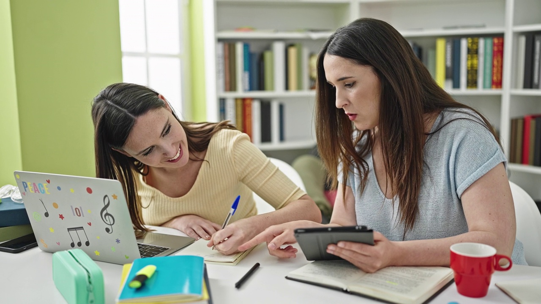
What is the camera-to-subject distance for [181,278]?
0.87 metres

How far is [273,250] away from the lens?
1.11 meters

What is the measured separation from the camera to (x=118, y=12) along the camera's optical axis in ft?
6.53

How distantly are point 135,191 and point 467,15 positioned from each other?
2.66 m

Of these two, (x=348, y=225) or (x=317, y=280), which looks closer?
(x=317, y=280)

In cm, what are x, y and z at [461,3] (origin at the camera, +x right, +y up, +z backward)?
(128, 100, -317)

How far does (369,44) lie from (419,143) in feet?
0.94

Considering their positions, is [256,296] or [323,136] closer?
[256,296]

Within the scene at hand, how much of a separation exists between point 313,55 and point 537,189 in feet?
5.62

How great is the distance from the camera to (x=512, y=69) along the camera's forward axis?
2904 mm

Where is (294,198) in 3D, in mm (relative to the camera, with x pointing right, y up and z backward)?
(77, -148, -1520)

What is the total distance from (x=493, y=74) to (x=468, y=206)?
214 centimetres

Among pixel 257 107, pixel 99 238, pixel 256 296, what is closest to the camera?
pixel 256 296

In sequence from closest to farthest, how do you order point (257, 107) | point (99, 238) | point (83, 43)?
point (99, 238), point (83, 43), point (257, 107)

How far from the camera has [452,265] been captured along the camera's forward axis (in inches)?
35.1

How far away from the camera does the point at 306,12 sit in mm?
3289

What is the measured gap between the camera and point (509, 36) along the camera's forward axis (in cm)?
286

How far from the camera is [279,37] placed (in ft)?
9.84

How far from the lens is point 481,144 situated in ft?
3.79

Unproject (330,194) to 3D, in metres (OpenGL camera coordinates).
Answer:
(0.39, -0.28, -3.05)

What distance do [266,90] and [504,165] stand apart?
2.08m

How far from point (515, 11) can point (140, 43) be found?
2.23 meters
